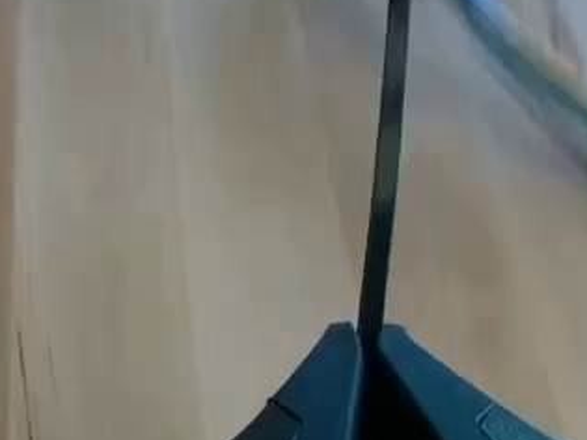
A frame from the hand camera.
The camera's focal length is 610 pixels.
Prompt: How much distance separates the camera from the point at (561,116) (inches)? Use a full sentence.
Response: The estimated depth of the point at (561,116) from the camera is 7.4 inches.

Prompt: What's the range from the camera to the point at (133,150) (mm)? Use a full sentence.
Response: The distance from the camera to the point at (133,150) is 170 millimeters.

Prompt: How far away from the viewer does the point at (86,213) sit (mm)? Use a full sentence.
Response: The depth of the point at (86,213) is 161 millimeters.

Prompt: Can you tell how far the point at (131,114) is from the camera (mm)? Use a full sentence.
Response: The point at (131,114) lies at roughly 176 millimeters from the camera.

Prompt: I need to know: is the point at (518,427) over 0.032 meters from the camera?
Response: yes

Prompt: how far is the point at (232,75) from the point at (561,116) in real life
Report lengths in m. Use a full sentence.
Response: The real-world distance between the point at (561,116) and the point at (232,75) is approximately 0.102 meters.

